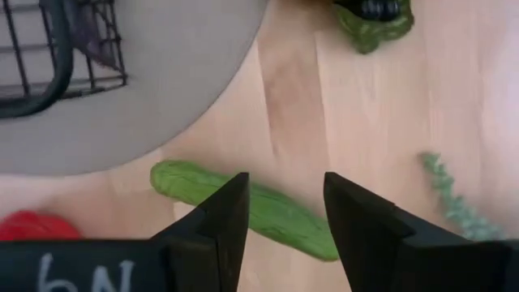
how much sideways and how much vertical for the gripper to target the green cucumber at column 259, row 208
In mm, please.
7 left, 58 down
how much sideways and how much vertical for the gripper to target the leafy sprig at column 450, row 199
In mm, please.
173 right, 76 down
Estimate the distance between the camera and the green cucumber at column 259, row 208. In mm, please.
196
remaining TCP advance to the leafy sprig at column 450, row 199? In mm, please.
112
